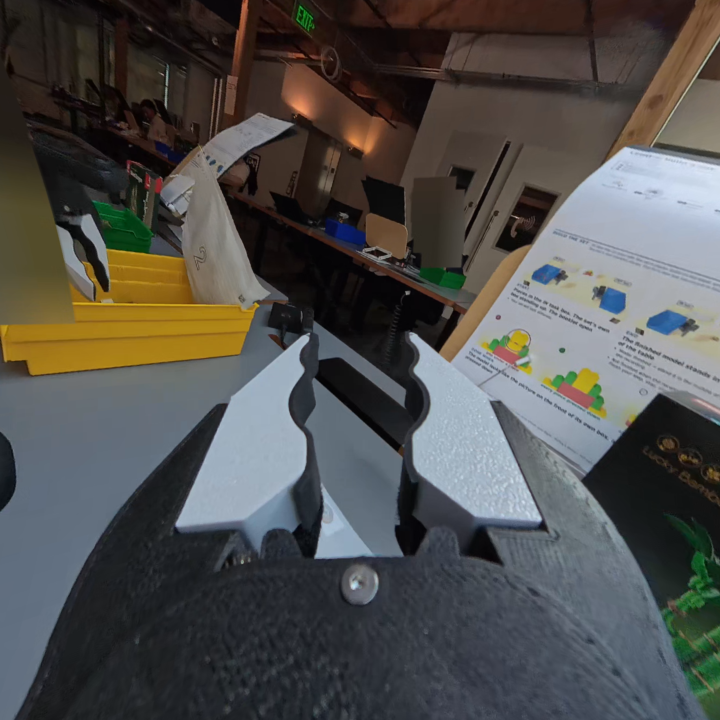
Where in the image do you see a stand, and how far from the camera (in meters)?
(624, 311), 0.352 meters

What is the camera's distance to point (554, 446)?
357 mm

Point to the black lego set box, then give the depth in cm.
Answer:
(690,516), 21.5 cm

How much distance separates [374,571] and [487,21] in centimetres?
533.2

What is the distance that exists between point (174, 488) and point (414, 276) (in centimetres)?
207.2

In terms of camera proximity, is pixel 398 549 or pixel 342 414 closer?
pixel 398 549

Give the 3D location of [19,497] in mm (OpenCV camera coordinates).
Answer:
(-287, 116, 272)

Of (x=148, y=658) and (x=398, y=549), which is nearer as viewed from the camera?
(x=148, y=658)

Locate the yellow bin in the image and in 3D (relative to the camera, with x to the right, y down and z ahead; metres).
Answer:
(125, 336), at (-0.310, -0.031, 0.426)

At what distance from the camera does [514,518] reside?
62mm

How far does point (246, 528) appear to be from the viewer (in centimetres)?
6.3

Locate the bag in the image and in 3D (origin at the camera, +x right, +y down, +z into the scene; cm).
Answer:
(215, 263), at (-23.5, -15.9, 52.5)

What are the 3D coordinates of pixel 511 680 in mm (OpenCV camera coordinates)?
(20, 41, 40)

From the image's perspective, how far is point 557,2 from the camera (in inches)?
122.41

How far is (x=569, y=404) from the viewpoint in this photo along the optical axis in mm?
363

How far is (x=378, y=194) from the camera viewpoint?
1.97m

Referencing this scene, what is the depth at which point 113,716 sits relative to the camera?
0.04 meters

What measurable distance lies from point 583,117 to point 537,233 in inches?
48.62

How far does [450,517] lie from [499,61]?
566.4cm

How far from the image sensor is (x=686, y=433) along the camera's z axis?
22.0 cm

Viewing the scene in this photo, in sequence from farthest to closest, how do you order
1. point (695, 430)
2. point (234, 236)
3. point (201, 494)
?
point (234, 236)
point (695, 430)
point (201, 494)

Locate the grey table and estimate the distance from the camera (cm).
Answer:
(89, 426), 35.2 cm
